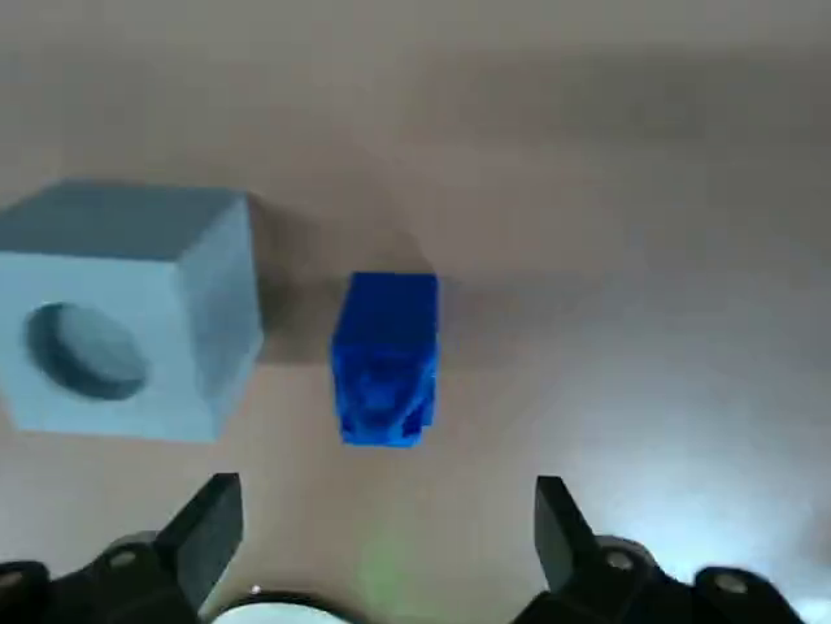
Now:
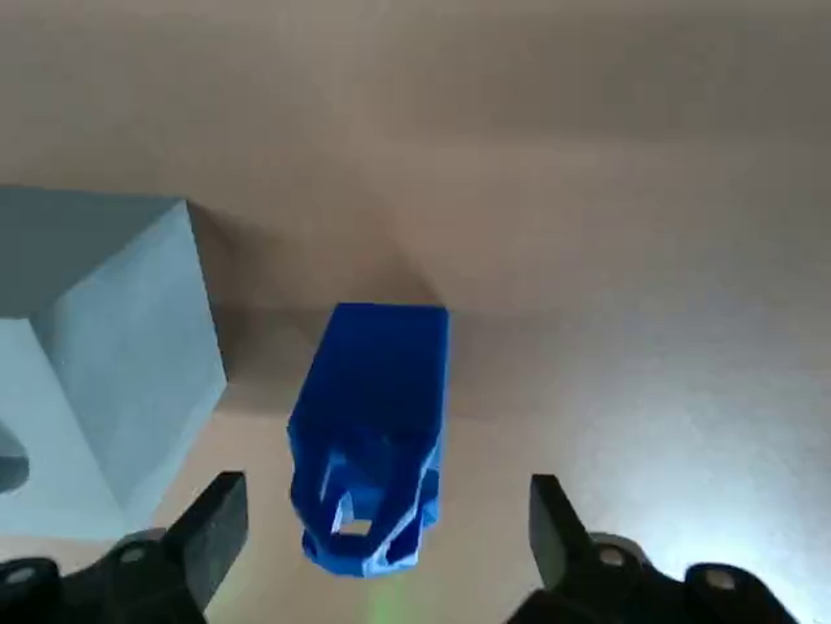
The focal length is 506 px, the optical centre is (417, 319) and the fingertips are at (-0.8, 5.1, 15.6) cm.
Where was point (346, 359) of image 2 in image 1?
[368, 307]
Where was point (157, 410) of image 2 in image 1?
[226, 347]
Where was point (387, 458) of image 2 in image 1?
[396, 373]
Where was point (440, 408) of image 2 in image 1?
[434, 343]
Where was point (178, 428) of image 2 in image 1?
[237, 365]
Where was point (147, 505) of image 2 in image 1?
[221, 417]
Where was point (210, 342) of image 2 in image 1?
[253, 307]
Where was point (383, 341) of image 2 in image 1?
[394, 296]
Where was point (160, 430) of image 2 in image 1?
[228, 363]
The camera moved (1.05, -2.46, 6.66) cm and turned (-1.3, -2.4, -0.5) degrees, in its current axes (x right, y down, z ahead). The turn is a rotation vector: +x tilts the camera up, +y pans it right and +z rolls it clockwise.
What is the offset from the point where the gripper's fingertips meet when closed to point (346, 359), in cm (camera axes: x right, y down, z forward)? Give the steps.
Same point in image 1: (368, 307)
Lens distortion: small
Corrected for the turn = (368, 307) rotated by (1.3, 2.4, 0.5) degrees = (389, 295)
Parallax in y = 295 - 359 = -64 px
Pixels from centre = 295 - 319 = -24 px
Depth = (focal length · move down - pixels from centre · move ahead) / parallax = (506 · (-2.46) - (-24) · 6.66) / (-64) = (-1244.76 - (-159.84)) / (-64) = -1084.92 / (-64) = 17.0 cm
Right of the camera = (x - centre x) · depth / focal length = (346 - 417) · 17.0 / 506 = -2.4 cm
Down from the camera = (y - centre y) · depth / focal length = (359 - 319) · 17.0 / 506 = 1.3 cm
From the fingertips = (right, down, depth) - fingertips = (-2.4, 1.3, 17.0) - (-0.8, 5.1, 15.6) = (-1.6, -3.8, 1.4) cm
Between the fingers? no
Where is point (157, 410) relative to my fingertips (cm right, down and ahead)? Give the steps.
Same point in image 1: (226, 347)
Lens distortion: small
Corrected for the turn = (226, 347) rotated by (1.3, 2.4, 0.5) degrees = (250, 334)
Parallax in x = 250 - 157 = 93 px
Pixels from centre = 250 - 417 = -167 px
Depth = (focal length · move right - pixels from centre · move ahead) / parallax = (506 · 1.05 - (-167) · 6.66) / 93 = (531.3 - (-1112.22)) / 93 = 1643.52 / 93 = 17.7 cm
Right of the camera = (x - centre x) · depth / focal length = (157 - 417) · 17.7 / 506 = -9.1 cm
Down from the camera = (y - centre y) · depth / focal length = (410 - 319) · 17.7 / 506 = 3.2 cm
From the fingertips = (right, down, depth) - fingertips = (-9.1, 3.2, 17.7) - (-0.8, 5.1, 15.6) = (-8.3, -1.9, 2.1) cm
Between the fingers? no
